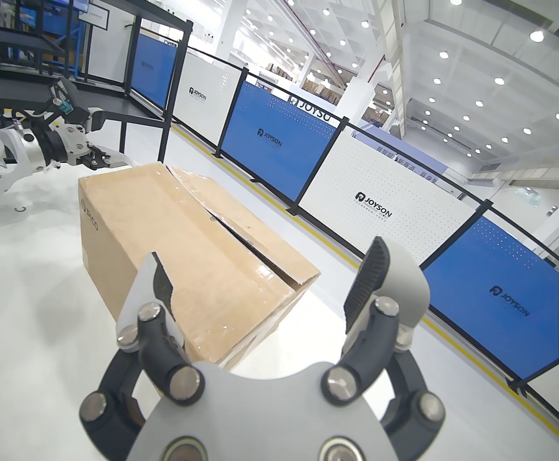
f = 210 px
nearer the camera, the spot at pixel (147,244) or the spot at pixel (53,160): spot at pixel (147,244)
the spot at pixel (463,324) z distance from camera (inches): 78.9
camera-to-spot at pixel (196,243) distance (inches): 9.8
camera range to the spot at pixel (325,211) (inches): 99.7
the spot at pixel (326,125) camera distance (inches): 91.1
